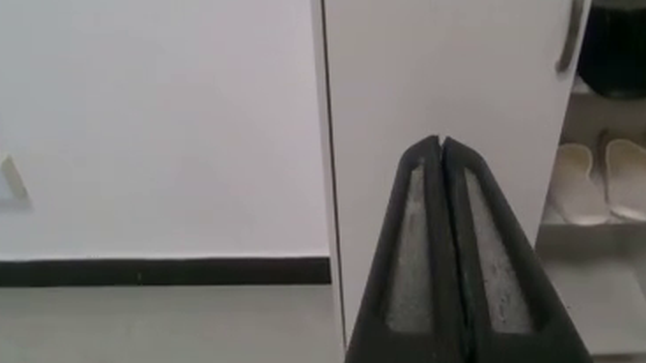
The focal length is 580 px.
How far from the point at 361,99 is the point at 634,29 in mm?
368

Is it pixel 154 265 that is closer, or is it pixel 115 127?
pixel 115 127

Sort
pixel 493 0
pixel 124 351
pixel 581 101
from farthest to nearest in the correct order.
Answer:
pixel 124 351, pixel 581 101, pixel 493 0

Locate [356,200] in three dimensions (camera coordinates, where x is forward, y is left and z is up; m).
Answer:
(0.608, -0.036, -0.020)

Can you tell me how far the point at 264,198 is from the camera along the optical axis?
964 millimetres

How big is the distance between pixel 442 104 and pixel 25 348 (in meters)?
0.858

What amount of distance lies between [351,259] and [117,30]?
437mm

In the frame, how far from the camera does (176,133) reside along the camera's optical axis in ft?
2.928

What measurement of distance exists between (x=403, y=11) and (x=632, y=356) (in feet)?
2.348

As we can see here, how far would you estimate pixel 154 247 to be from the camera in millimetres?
1044

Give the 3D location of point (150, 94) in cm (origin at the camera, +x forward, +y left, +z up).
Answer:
(85.4, 24.1, 12.3)

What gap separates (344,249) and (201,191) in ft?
1.242

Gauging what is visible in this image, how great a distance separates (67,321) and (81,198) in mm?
234

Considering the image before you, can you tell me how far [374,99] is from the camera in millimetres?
532

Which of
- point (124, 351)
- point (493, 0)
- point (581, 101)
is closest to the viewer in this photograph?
point (493, 0)

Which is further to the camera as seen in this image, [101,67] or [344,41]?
[101,67]

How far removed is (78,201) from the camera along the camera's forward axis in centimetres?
98.7

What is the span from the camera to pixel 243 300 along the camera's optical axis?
1.057m

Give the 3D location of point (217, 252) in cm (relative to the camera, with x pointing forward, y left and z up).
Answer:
(104.3, 18.2, -12.5)

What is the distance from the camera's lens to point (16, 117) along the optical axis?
2.928ft

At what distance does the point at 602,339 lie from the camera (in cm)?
79.8

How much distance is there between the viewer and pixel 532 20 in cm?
48.1
